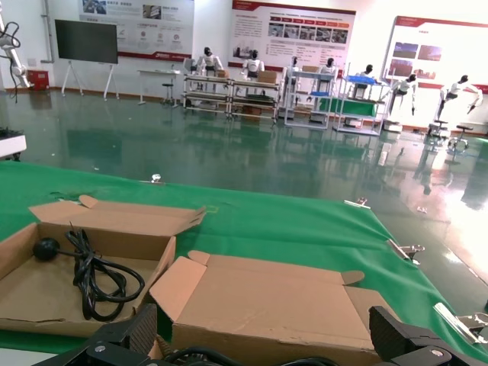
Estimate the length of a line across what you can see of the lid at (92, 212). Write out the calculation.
Real size ≈ 31.2 cm
Edges: (33, 206), (199, 223)
Apparent size = √((199 − 33)² + (223 − 206)²) = 167 px
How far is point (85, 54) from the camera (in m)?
6.675
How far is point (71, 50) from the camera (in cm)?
664.4
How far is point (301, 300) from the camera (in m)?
0.424
